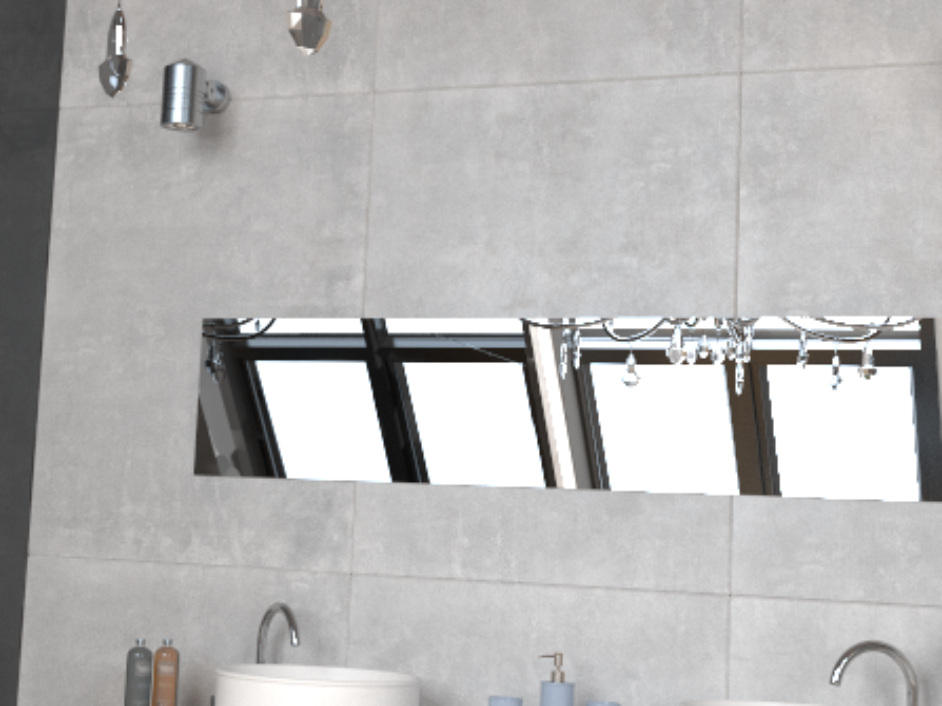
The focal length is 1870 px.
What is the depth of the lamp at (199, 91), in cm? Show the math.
Edge pixels: (187, 59), (187, 130)
Real size ~ 17.2 cm
Apparent size = 130 - 59 = 71 px
Depth = focal length * real size / apparent size = 1870 * 17.2 / 71 = 453.0 cm
